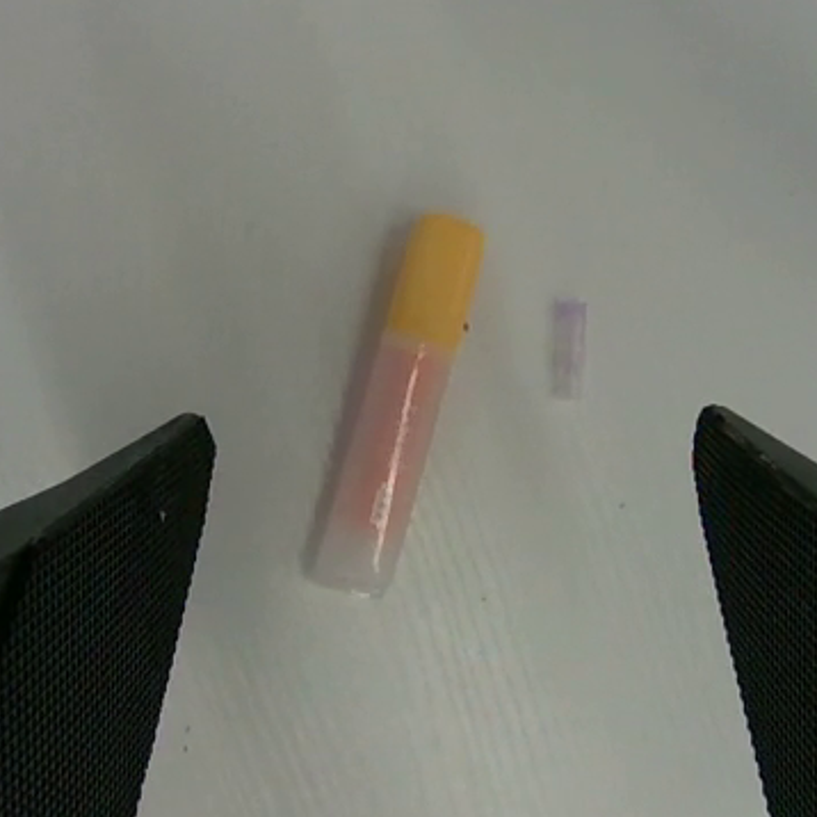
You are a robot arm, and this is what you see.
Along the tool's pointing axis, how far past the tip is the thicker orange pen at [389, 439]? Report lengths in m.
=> The approach depth from the fingertips to the thicker orange pen at [389, 439] is about 0.060 meters.
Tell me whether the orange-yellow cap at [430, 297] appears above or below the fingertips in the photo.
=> In the photo, the orange-yellow cap at [430, 297] is above the fingertips.
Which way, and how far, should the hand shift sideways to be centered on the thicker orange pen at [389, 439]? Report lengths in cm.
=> The off-center distance of the thicker orange pen at [389, 439] from the gripper centerline is 1.8 centimeters left.
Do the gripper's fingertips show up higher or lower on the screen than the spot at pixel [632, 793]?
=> The gripper's fingertips are higher in the picture.
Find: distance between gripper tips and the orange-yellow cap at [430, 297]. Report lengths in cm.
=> The Euclidean distance from the gripper fingertips to the orange-yellow cap at [430, 297] is 12.7 centimeters.
